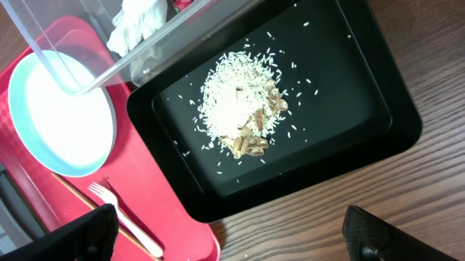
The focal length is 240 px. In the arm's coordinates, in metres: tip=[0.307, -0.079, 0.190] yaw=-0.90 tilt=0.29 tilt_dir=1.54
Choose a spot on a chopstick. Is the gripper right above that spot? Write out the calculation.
Chopstick: pixel (78, 194)
Where the gripper would land: (267, 121)
Error right in the picture ≈ -0.306 m
Error up in the picture ≈ -0.141 m
Picture right, in the arm's axes = (cos(yaw), sin(yaw)) = (cos(-0.90), sin(-0.90)) = (0.622, -0.783)
Picture up, in the arm's axes = (-sin(yaw), cos(yaw)) = (0.783, 0.622)
Move = error right × picture right + error up × picture up = -0.306 × (0.622, -0.783) + (-0.141) × (0.783, 0.622) = (-0.301, 0.152) m
Goal = tip + move = (0.307, -0.079) + (-0.301, 0.152) = (0.006, 0.073) m
Length of the move = √((-0.301)² + 0.152²) = 0.337 m
Lined up (within 0.02 m)? 0.337 ≥ 0.02, so no
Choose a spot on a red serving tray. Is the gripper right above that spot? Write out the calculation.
Red serving tray: pixel (129, 170)
Where the gripper would land: (267, 121)
Error right in the picture ≈ -0.203 m
Error up in the picture ≈ -0.089 m
Picture right, in the arm's axes = (cos(yaw), sin(yaw)) = (cos(-0.90), sin(-0.90)) = (0.622, -0.783)
Picture up, in the arm's axes = (-sin(yaw), cos(yaw)) = (0.783, 0.622)
Move = error right × picture right + error up × picture up = -0.203 × (0.622, -0.783) + (-0.089) × (0.783, 0.622) = (-0.196, 0.104) m
Goal = tip + move = (0.307, -0.079) + (-0.196, 0.104) = (0.111, 0.025) m
Length of the move = √((-0.196)² + 0.104²) = 0.222 m
Lined up (within 0.02 m)? 0.222 ≥ 0.02, so no
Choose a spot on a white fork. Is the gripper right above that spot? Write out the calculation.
White fork: pixel (99, 191)
Where the gripper would land: (267, 121)
Error right in the picture ≈ -0.260 m
Error up in the picture ≈ -0.128 m
Picture right, in the arm's axes = (cos(yaw), sin(yaw)) = (cos(-0.90), sin(-0.90)) = (0.622, -0.783)
Picture up, in the arm's axes = (-sin(yaw), cos(yaw)) = (0.783, 0.622)
Move = error right × picture right + error up × picture up = -0.260 × (0.622, -0.783) + (-0.128) × (0.783, 0.622) = (-0.262, 0.124) m
Goal = tip + move = (0.307, -0.079) + (-0.262, 0.124) = (0.045, 0.045) m
Length of the move = √((-0.262)² + 0.124²) = 0.290 m
Lined up (within 0.02 m)? 0.290 ≥ 0.02, so no
